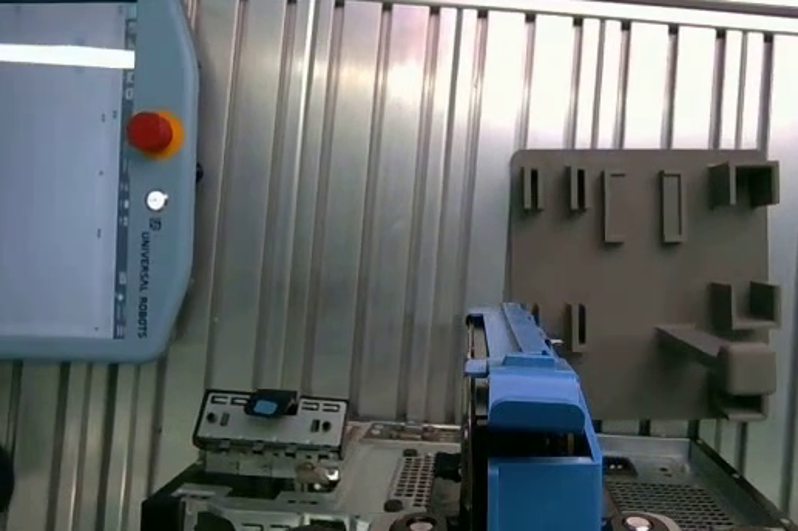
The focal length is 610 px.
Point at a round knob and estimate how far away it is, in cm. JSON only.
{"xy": [148, 130], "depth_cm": 43.6}
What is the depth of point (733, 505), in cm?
39.0
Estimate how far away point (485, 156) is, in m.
0.50
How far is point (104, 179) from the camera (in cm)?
46.2
